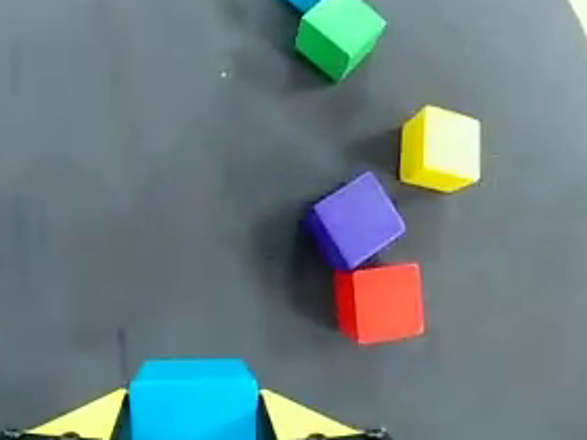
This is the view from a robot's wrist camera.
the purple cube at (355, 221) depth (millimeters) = 180
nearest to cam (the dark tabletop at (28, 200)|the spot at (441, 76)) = dark tabletop at (28, 200)
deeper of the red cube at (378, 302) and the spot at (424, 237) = spot at (424, 237)
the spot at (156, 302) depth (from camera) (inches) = 7.5
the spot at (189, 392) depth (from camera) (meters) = 0.095
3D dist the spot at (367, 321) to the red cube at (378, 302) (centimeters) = 0.9
